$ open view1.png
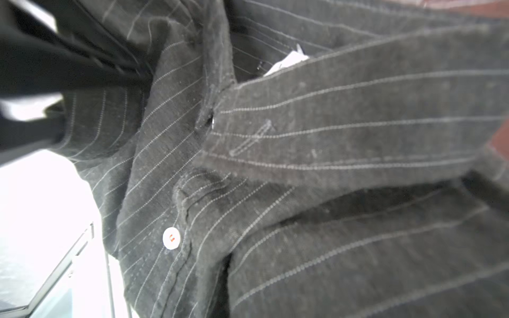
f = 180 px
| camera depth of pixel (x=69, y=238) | 12.5 inches |
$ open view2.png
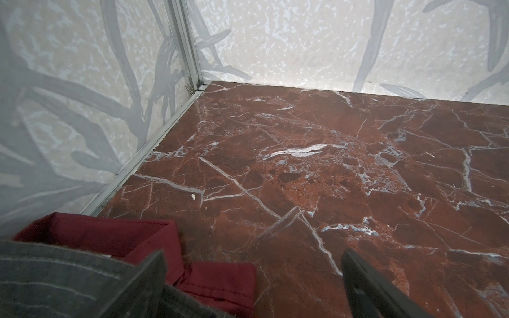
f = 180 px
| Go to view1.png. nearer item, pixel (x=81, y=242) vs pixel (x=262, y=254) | pixel (x=262, y=254) |
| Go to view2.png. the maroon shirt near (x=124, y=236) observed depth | 6.3 inches |
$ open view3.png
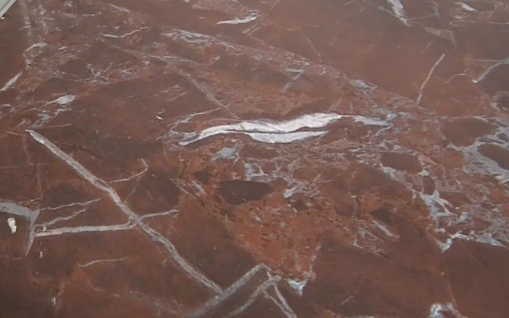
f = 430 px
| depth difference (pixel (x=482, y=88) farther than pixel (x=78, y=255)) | 5.3 inches |
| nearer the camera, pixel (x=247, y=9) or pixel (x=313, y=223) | pixel (x=313, y=223) |
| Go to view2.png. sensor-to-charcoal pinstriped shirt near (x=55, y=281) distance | 3.9 inches |
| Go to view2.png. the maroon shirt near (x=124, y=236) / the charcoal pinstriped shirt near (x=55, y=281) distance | 2.4 inches |
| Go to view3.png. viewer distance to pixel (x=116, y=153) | 9.4 inches |
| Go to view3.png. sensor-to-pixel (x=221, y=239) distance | 8.6 inches |
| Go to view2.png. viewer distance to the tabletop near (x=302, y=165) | 9.6 inches |
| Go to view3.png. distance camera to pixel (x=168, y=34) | 12.5 inches |
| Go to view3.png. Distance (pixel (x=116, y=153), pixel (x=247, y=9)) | 6.8 inches |
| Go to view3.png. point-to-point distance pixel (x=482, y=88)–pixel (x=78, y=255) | 10.7 inches |
